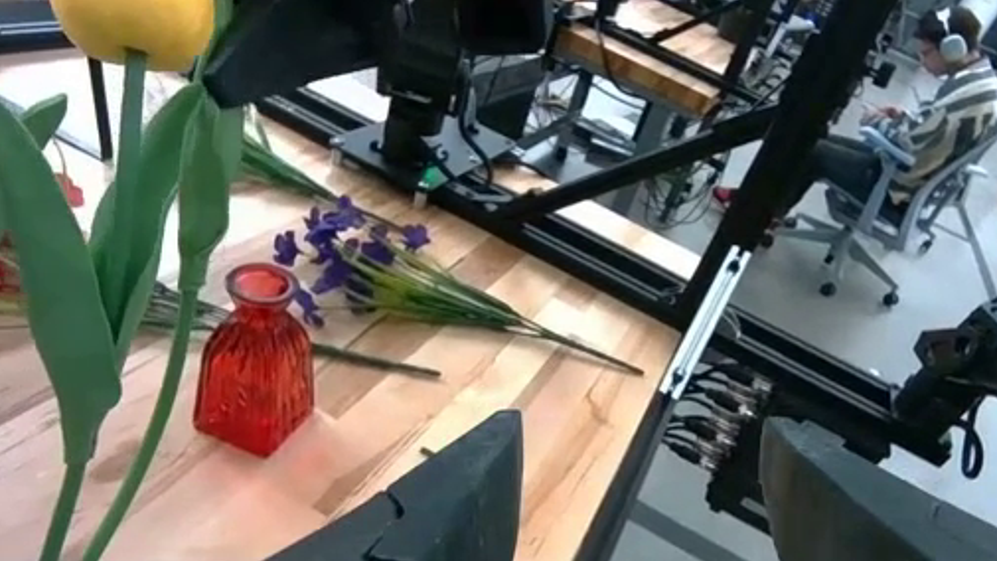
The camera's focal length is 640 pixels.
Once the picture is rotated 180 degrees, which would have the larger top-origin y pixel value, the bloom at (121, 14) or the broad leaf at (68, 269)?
the bloom
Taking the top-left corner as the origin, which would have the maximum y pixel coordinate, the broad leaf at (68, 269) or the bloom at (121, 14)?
the broad leaf
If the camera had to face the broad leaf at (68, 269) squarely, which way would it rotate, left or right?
left
